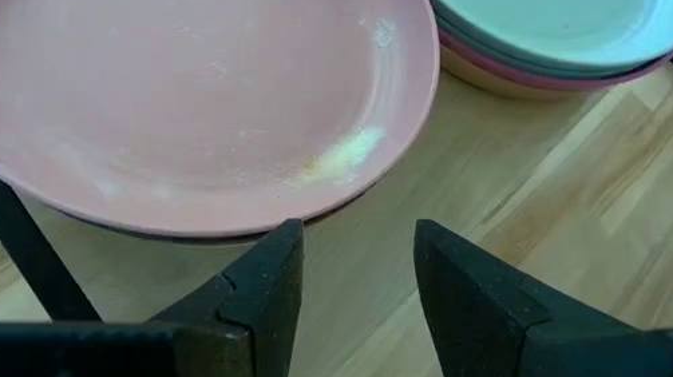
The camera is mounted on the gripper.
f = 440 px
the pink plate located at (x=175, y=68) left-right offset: left: 73 mm
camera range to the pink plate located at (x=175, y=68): 181 mm
